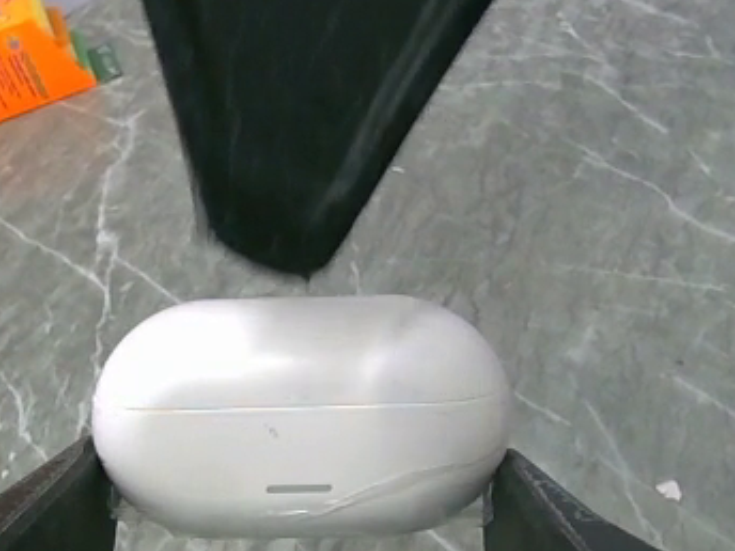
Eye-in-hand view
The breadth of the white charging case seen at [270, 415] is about 4cm.
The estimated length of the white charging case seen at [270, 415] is 6cm.
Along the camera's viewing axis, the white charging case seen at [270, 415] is 13cm out.
